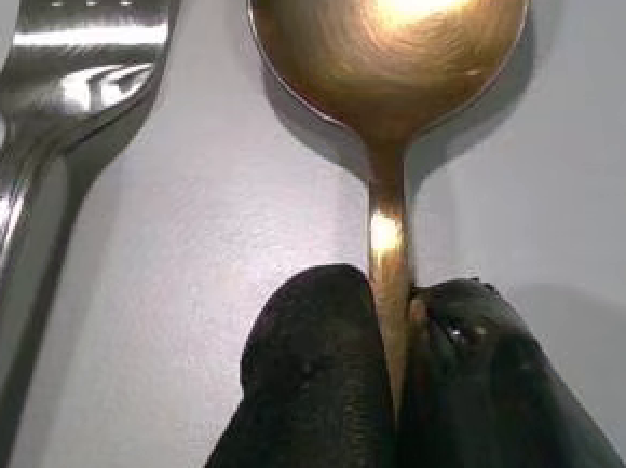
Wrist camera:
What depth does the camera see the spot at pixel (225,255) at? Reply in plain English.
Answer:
Looking through the camera, the spot at pixel (225,255) is about 11.8 cm away.
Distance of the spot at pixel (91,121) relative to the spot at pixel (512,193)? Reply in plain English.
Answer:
Between the spot at pixel (512,193) and the spot at pixel (91,121), the distance is 5.9 cm.
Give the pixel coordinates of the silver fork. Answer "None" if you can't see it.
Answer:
(39,160)
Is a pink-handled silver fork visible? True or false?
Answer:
False
